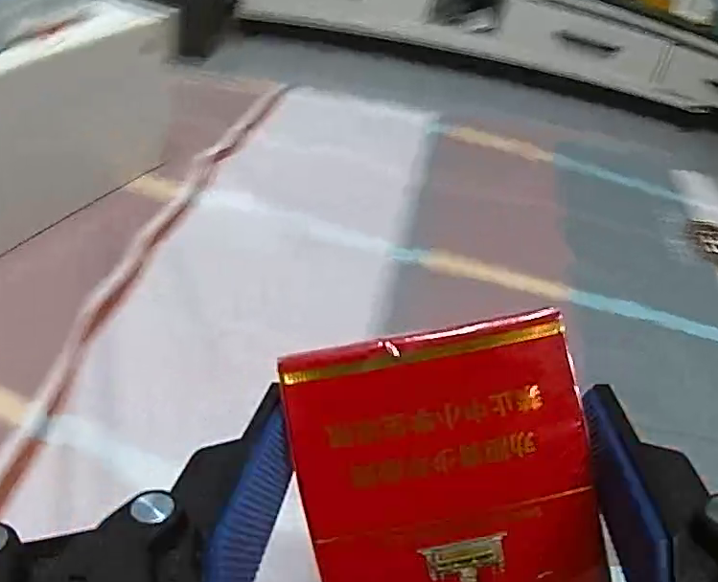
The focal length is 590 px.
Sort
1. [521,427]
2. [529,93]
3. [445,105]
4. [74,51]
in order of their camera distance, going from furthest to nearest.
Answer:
1. [529,93]
2. [445,105]
3. [74,51]
4. [521,427]

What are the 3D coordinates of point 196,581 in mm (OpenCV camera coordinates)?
(-22, 38, 68)

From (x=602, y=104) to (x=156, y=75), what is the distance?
187.8cm

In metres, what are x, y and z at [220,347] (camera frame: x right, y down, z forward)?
(-0.075, 0.031, 0.309)

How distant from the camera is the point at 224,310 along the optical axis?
330mm

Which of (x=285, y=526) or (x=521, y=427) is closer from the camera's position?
(x=521, y=427)

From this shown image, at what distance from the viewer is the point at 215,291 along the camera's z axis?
0.340 m

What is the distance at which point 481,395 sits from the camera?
0.336 ft

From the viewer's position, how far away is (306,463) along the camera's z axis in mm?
103

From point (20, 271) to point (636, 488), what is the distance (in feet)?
1.161

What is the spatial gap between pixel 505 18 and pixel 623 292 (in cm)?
159.9

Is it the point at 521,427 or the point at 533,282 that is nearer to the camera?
the point at 521,427

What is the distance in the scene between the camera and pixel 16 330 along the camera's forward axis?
0.291 m

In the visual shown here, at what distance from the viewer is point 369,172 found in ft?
1.530

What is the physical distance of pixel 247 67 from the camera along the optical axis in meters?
1.643

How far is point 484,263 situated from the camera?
0.399 metres

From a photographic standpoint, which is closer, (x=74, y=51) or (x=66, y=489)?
(x=66, y=489)

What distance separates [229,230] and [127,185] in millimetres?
93

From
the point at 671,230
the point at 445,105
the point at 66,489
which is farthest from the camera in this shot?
the point at 445,105

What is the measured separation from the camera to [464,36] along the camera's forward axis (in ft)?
5.751

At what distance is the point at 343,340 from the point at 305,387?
22.2cm

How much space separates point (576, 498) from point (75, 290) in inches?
12.12

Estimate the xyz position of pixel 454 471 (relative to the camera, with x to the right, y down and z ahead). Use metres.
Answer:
(0.016, 0.032, 0.099)
